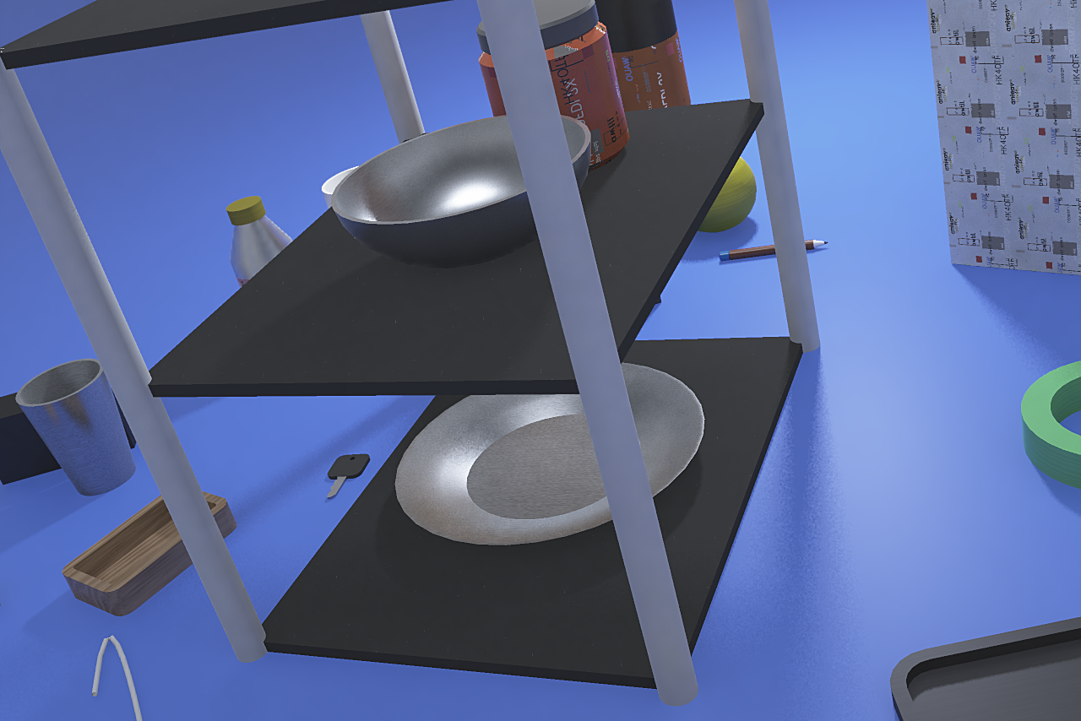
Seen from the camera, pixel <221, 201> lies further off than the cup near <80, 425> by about 60 centimeters.
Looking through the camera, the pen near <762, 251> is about 106 centimeters away.
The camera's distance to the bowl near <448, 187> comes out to 78 centimeters.
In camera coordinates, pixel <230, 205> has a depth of 107 centimeters.
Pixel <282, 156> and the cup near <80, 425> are 76 centimeters apart.
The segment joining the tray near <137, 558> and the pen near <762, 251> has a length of 55 centimeters.
